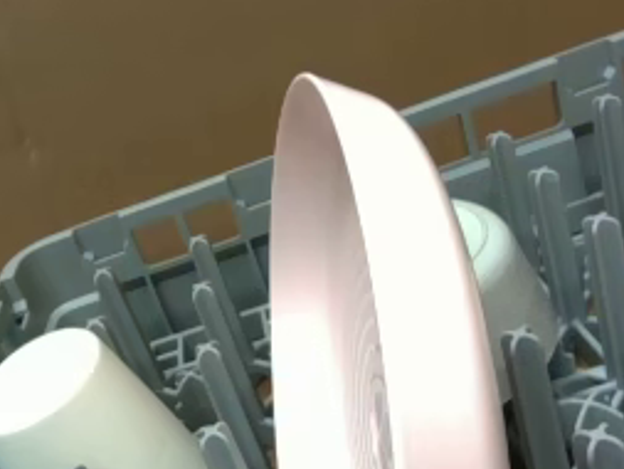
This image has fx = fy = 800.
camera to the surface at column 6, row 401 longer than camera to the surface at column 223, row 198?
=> no
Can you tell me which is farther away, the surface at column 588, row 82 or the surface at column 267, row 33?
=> the surface at column 267, row 33
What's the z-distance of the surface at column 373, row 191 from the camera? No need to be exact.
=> 15 centimetres
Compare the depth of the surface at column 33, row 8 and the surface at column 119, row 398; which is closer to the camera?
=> the surface at column 119, row 398
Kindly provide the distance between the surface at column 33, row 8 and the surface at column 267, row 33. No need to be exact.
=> 16 centimetres
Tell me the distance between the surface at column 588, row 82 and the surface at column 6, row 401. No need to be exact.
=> 35 centimetres
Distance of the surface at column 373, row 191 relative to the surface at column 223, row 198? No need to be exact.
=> 31 centimetres
